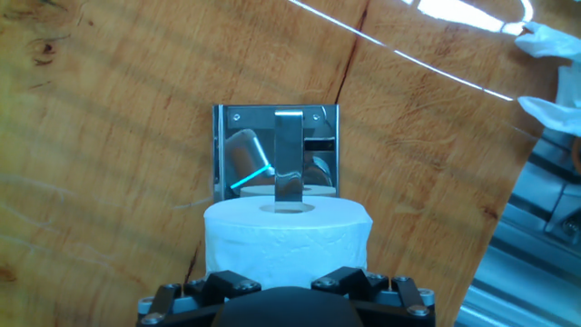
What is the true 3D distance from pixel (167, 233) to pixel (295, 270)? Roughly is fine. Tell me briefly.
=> About 19 centimeters, straight-line.
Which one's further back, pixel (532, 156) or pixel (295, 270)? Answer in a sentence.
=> That's pixel (532, 156).
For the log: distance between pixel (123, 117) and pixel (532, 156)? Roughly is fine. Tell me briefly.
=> Looks like 34 centimeters.
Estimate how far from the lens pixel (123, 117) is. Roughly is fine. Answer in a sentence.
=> The depth is 33 centimeters.
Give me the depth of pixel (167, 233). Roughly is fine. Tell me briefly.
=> Close to 33 centimeters.
